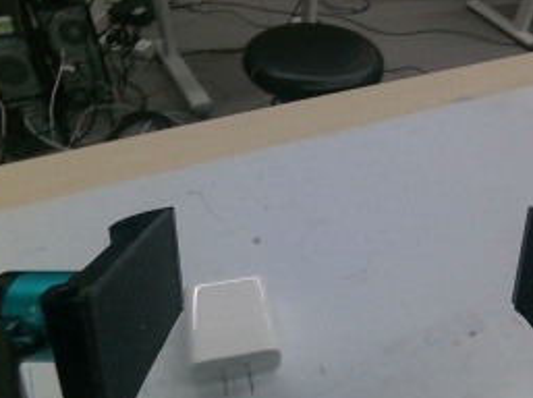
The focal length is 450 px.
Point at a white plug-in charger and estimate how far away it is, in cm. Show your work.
Position in the image: (233, 322)
Edges: (228, 281), (236, 376)
Apparent size = √((236 - 228)² + (376 - 281)²) = 95 px
Physical size ≈ 5.2 cm
Depth = focal length · physical size / apparent size = 450 · 5.2 / 95 = 24.6 cm
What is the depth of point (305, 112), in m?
0.440
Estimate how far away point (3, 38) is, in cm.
111.6
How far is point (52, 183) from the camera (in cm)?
35.1
